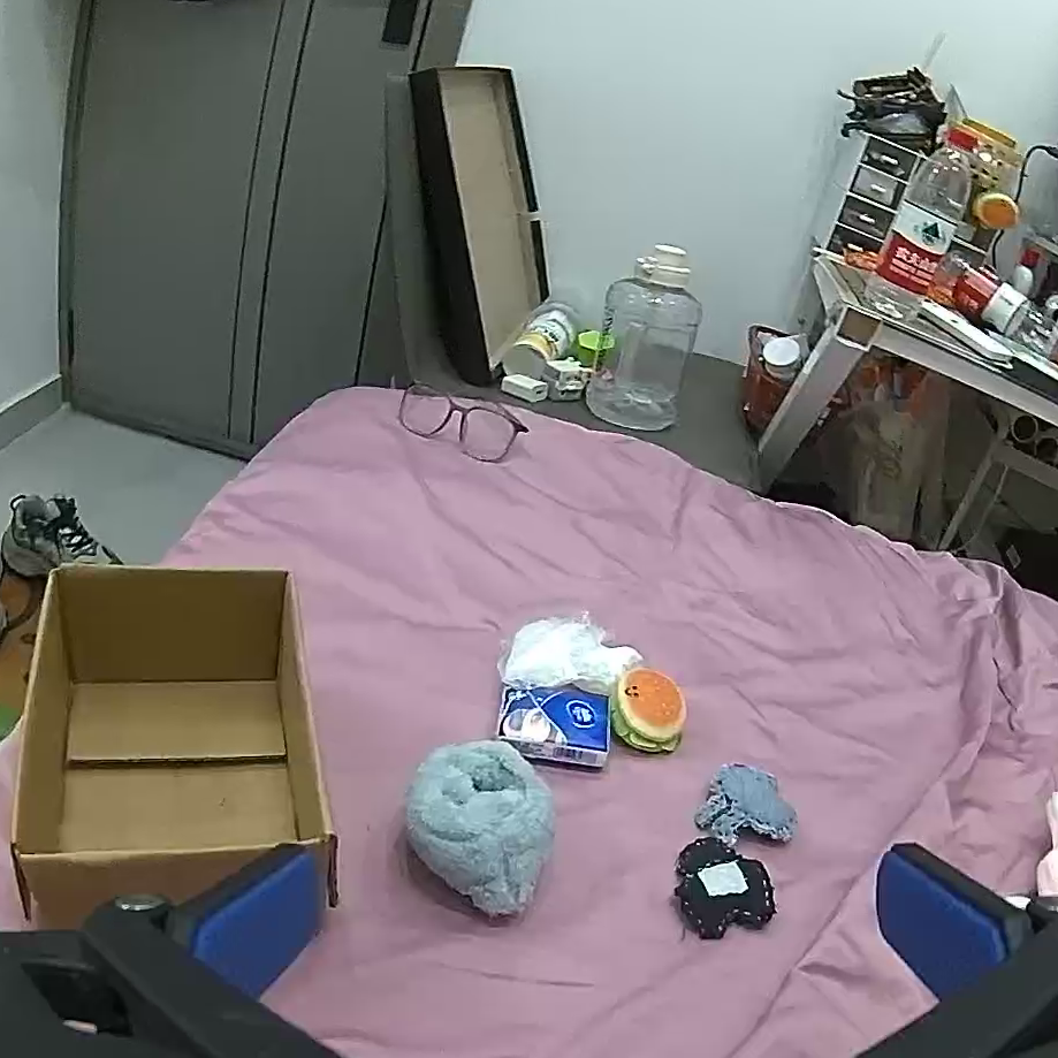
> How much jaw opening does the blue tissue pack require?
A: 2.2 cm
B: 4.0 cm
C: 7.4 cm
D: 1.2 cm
C: 7.4 cm
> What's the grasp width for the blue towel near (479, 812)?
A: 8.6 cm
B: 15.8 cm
A: 8.6 cm
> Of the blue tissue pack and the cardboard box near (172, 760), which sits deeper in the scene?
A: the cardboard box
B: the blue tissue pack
B: the blue tissue pack
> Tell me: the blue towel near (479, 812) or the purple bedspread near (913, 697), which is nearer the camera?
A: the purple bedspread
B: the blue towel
B: the blue towel
